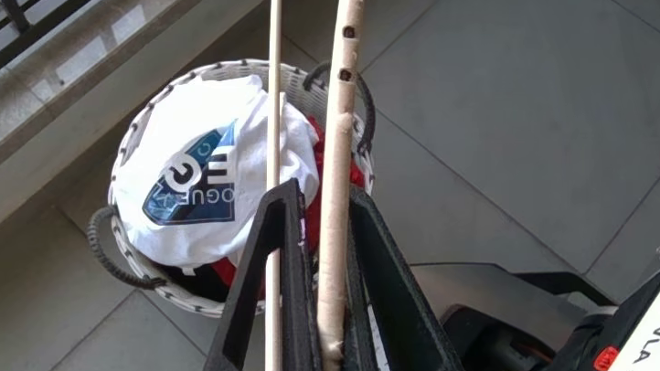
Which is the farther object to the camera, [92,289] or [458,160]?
[458,160]

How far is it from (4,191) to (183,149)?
441mm

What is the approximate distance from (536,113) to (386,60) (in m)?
0.333

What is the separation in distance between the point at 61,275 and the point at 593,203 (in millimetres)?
1053

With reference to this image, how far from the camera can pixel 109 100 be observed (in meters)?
1.039

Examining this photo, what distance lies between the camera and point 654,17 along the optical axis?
1459 millimetres

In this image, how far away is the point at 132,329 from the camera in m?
1.045

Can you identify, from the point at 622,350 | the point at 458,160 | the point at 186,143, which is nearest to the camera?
the point at 622,350

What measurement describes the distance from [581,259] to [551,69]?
424 millimetres

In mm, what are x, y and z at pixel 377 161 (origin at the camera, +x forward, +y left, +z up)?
(1234, -91, 48)

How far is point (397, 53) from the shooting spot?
4.380 feet

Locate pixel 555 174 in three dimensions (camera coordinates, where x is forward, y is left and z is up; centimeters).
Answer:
(127.7, -45.1, 1.9)

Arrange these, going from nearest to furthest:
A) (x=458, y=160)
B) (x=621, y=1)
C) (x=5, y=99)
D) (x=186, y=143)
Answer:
(x=186, y=143)
(x=5, y=99)
(x=458, y=160)
(x=621, y=1)

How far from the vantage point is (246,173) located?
2.372 feet

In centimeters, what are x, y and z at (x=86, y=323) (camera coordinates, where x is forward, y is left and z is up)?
(103.6, 44.6, -25.0)

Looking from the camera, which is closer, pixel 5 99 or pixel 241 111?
pixel 241 111

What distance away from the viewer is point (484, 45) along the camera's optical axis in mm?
1373

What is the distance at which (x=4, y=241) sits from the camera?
1053 millimetres

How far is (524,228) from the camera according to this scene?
122.5 centimetres

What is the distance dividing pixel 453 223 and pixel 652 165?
1.467 ft

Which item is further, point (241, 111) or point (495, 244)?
point (495, 244)

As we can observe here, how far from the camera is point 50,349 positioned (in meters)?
1.010

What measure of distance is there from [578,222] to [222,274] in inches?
30.44
